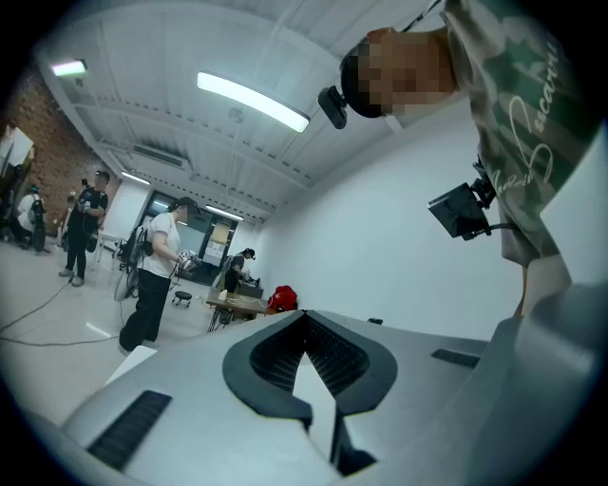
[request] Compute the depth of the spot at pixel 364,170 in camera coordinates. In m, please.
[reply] 1.5 m.
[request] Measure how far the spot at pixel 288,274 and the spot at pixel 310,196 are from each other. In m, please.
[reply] 1.4 m.
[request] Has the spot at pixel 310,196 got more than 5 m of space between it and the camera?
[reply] No.
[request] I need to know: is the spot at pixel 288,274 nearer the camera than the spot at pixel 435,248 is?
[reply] No.
